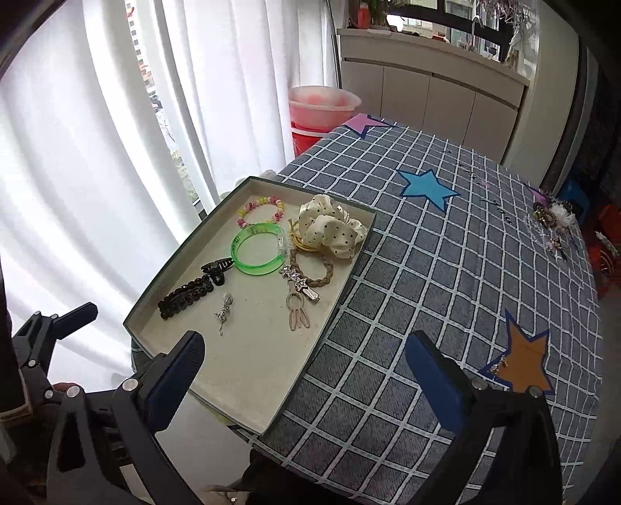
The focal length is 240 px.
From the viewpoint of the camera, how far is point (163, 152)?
0.504 meters

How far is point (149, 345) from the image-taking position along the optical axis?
23.6 centimetres

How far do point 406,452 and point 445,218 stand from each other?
1.097ft

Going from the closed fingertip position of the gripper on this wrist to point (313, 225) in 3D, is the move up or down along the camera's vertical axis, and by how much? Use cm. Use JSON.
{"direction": "up", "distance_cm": 8.1}

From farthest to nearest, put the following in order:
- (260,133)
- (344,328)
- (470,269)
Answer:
(260,133) → (470,269) → (344,328)

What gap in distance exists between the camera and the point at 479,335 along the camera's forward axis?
0.222m

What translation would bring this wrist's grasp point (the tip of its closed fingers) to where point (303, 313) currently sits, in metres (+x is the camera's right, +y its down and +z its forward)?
(-0.001, 0.016, 0.127)

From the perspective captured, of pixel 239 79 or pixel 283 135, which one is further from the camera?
pixel 283 135

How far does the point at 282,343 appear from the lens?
0.786 ft

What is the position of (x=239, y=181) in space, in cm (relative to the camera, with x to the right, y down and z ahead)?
(-28.0, -36.1, 96.6)

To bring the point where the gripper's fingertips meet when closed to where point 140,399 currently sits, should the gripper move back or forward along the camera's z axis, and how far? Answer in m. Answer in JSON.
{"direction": "back", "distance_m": 0.073}

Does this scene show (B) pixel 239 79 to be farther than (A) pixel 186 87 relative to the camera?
Yes

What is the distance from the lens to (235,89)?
653mm

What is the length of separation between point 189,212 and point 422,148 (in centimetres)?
69.0

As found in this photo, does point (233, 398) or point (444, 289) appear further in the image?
point (444, 289)

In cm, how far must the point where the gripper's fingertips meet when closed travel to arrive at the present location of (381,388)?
13.8

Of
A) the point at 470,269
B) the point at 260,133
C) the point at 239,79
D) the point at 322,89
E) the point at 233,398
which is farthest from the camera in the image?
the point at 322,89

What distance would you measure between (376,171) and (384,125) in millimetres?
263

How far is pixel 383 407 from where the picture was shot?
195 mm

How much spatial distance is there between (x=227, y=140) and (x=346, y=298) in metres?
0.797

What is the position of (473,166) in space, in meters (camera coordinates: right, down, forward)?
(0.407, -0.236, 0.429)

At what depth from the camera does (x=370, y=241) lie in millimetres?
314

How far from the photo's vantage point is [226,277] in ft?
0.947

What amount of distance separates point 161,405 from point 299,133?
1202mm

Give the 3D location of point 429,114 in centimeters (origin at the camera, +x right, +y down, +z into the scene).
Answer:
(77.2, -93.3, 110.5)

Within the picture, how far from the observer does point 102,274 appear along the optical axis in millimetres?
454

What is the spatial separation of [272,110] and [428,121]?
1.001m
